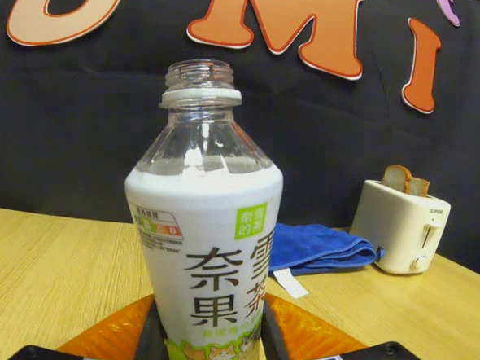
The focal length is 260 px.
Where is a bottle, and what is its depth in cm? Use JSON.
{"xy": [206, 180], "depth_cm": 7.5}
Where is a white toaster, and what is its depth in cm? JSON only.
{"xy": [401, 219], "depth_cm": 34.7}
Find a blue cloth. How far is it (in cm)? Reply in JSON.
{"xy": [315, 249], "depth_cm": 37.6}
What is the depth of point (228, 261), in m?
0.081
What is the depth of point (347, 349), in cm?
7.0
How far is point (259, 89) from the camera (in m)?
0.415
